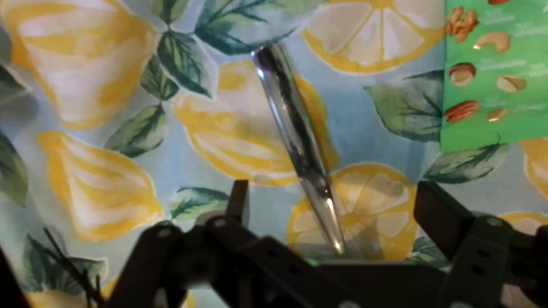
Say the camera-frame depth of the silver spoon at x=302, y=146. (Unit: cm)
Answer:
I'd estimate 16.4cm.
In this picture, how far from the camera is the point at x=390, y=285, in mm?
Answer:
I'd say 87mm.
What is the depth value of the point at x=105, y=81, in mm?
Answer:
The point at x=105, y=81 sits about 150mm away.
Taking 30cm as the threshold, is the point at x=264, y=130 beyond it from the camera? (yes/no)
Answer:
no
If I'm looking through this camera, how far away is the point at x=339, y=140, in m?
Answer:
I'd say 0.166m.
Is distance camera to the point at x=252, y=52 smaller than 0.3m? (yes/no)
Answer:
yes
